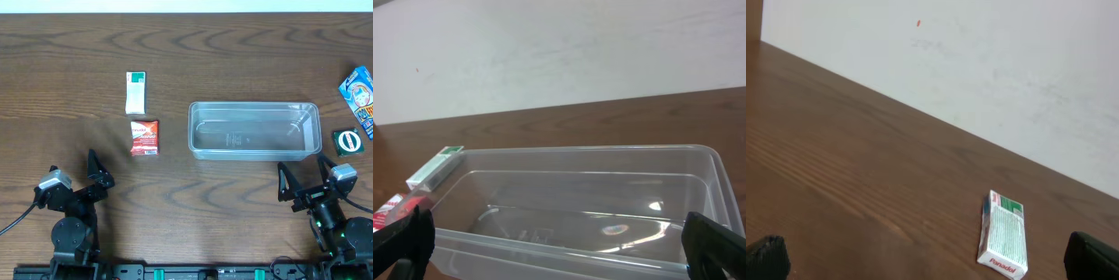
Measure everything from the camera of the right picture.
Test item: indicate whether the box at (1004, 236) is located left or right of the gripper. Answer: right
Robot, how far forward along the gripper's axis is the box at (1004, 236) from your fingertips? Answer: ~0.186 meters
